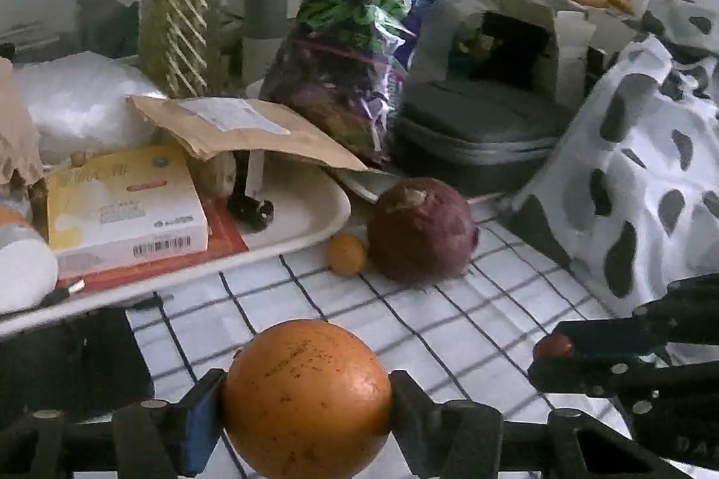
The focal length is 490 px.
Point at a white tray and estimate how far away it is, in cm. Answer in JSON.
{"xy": [306, 219], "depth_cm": 38.7}
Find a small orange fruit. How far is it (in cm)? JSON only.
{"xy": [347, 255], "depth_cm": 34.1}
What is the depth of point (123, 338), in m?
0.276
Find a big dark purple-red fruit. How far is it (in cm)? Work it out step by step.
Position in the image: (422, 229)
Edge pixels: (366, 235), (477, 226)
Span in the image = sqrt((477 - 366)^2 + (235 - 226)^2) = 111 px
True span ≈ 7.8 cm
Distance from the camera = focal length * true span / span in the image = 490 * 7.8 / 111 = 34.4 cm
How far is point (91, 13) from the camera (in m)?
0.623
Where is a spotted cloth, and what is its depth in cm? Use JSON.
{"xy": [707, 127], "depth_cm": 37.9}
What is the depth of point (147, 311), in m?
0.303
